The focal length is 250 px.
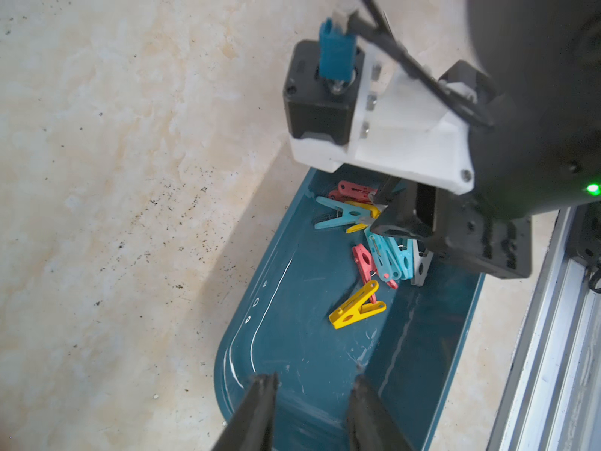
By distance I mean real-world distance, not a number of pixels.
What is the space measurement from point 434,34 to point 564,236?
27.6 centimetres

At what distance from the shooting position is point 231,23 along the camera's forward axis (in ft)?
0.979

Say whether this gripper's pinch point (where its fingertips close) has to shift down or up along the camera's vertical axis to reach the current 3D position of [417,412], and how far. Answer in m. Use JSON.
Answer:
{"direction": "down", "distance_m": 0.080}

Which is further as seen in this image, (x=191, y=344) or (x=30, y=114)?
(x=30, y=114)

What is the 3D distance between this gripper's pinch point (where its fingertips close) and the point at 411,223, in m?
0.090

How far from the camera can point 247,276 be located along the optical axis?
24.1 cm

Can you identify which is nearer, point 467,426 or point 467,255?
point 467,255

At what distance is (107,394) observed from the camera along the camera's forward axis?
209 millimetres

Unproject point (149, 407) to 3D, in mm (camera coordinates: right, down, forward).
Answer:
(-129, 147, 210)

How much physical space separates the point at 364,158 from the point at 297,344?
17.7cm

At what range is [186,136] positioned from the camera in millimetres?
264

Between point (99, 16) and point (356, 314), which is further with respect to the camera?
point (99, 16)

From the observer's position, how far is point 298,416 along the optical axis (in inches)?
8.47

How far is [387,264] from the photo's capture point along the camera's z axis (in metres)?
0.234

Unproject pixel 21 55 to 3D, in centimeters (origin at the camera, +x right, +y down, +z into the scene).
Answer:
(-28.0, -15.9, 26.4)

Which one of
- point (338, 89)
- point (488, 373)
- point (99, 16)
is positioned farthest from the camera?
point (99, 16)

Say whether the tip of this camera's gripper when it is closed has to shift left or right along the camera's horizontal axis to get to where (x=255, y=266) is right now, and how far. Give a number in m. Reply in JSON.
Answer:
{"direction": "left", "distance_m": 0.044}

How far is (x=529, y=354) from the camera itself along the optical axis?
25.7 centimetres

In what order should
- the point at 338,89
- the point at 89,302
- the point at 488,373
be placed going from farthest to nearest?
the point at 488,373
the point at 89,302
the point at 338,89

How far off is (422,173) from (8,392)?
1.125 ft

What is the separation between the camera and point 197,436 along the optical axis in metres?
0.209

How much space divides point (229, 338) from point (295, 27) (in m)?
0.324

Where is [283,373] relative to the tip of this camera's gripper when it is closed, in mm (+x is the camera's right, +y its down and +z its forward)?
(-17, 72, 132)

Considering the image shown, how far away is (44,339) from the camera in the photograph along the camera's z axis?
213 mm

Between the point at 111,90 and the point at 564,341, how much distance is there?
0.538 metres

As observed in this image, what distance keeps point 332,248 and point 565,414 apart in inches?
11.33

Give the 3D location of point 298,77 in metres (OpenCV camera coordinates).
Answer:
(-0.001, -0.060, 0.114)
